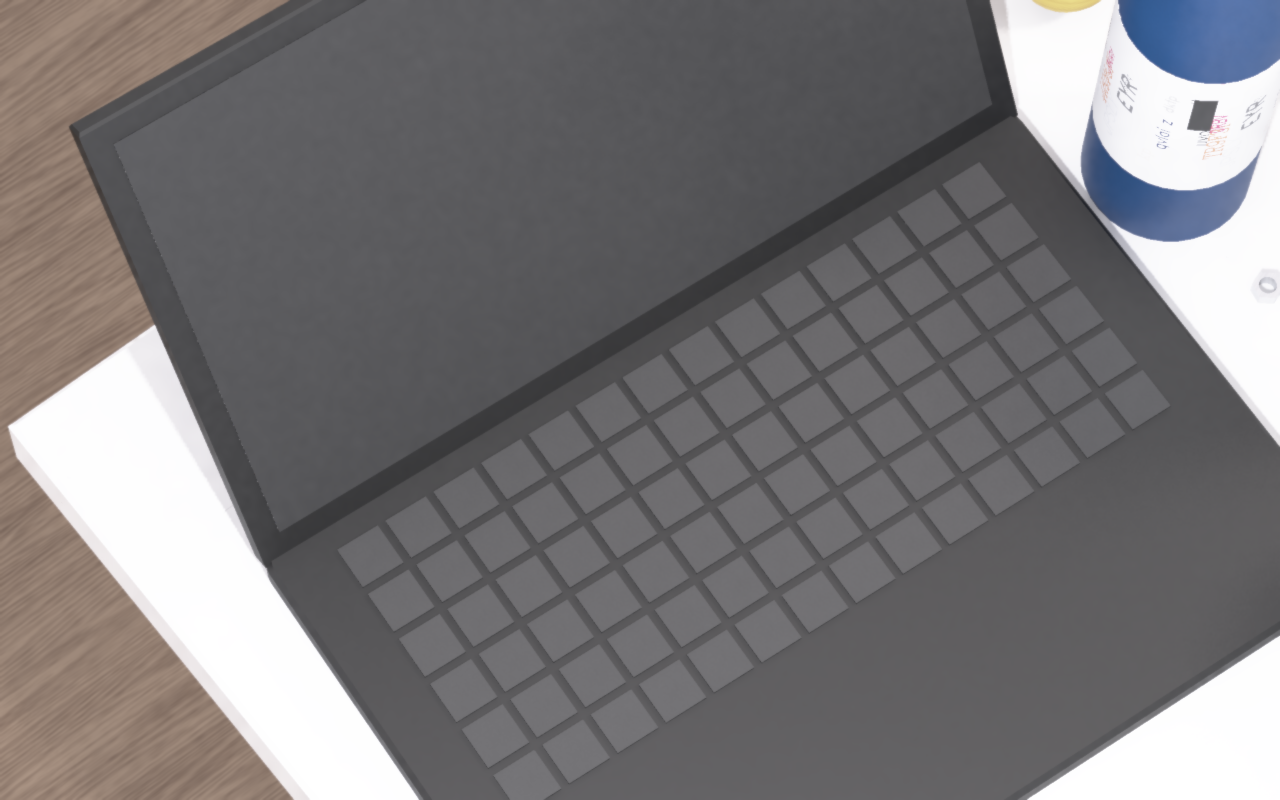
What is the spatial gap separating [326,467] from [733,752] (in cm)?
16.4

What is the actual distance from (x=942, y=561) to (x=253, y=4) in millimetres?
965

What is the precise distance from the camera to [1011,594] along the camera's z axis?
1.463 m

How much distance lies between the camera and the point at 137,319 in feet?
7.438

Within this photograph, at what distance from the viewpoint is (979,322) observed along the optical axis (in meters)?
1.504

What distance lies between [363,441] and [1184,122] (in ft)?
0.953

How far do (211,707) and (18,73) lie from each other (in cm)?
37.3

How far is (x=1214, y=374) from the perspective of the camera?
1.497 metres

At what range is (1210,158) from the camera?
147.5cm

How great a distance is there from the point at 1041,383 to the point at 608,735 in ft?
0.636

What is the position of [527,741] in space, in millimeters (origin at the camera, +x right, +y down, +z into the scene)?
(-37, 111, 1438)

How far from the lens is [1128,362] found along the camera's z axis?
1.498 meters

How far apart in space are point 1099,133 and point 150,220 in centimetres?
33.7

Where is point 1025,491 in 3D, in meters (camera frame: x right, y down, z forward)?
(0.129, 0.031, 1.477)

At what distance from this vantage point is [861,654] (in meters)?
1.454

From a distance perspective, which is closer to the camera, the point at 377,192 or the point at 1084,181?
the point at 377,192

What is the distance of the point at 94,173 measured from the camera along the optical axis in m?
1.350

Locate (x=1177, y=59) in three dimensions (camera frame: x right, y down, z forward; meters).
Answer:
(0.173, -0.109, 1.417)

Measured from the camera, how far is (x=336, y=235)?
1.409 metres
